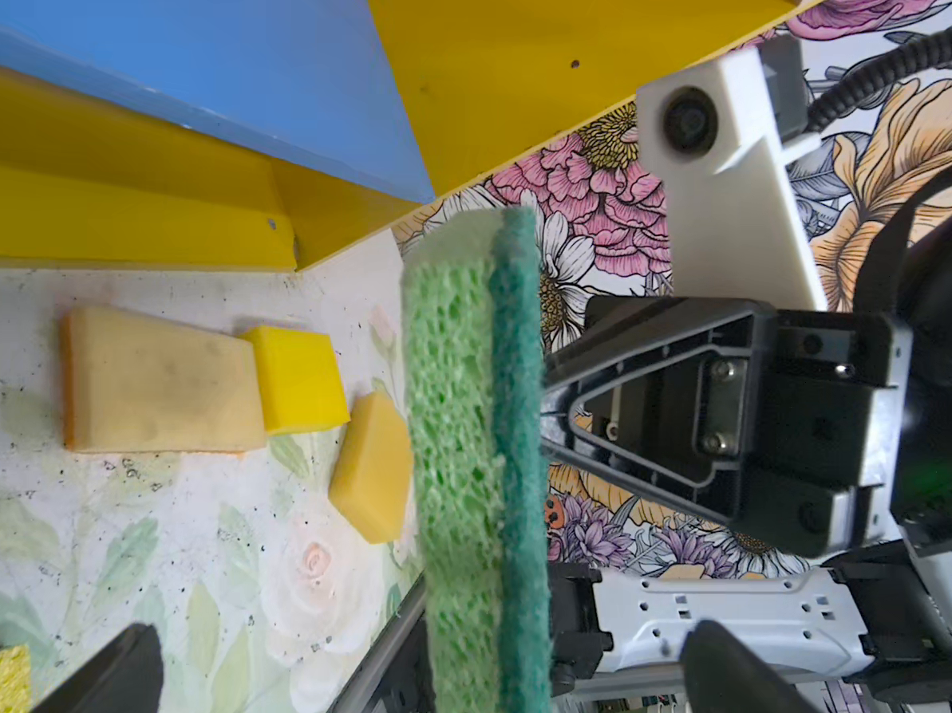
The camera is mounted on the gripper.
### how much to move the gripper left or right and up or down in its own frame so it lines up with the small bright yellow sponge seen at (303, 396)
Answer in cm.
Left by 9 centimetres, then down by 12 centimetres.

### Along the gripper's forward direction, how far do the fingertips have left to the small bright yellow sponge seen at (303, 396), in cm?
28 centimetres.

